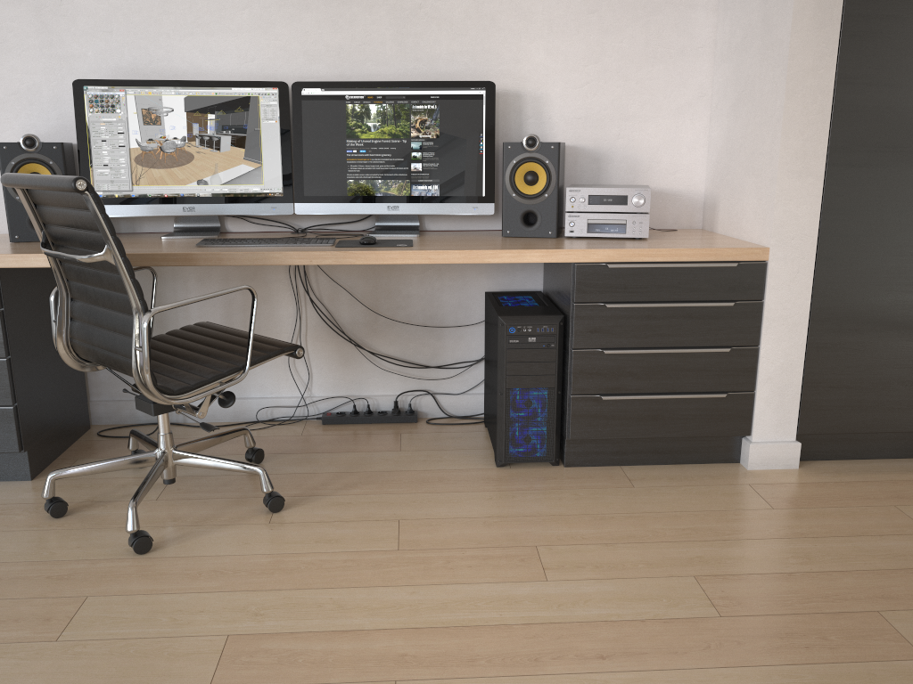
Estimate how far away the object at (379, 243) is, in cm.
261.9
